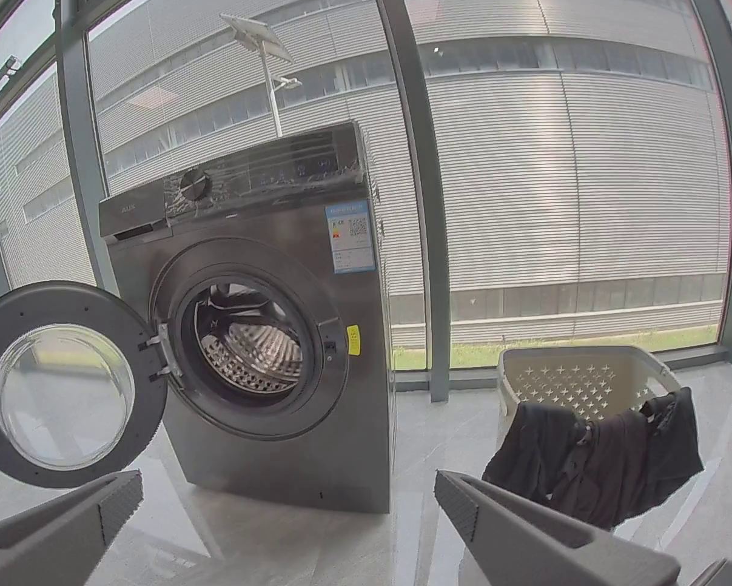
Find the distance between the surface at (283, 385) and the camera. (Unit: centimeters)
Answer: 73 cm.
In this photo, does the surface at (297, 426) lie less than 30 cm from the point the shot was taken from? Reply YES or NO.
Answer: NO.
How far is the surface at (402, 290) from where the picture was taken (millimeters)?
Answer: 1193 mm.
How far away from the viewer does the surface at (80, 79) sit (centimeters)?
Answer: 98 cm.
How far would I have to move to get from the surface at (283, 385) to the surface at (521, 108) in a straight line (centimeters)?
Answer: 117 cm.
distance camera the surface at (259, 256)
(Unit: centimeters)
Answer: 53 cm.
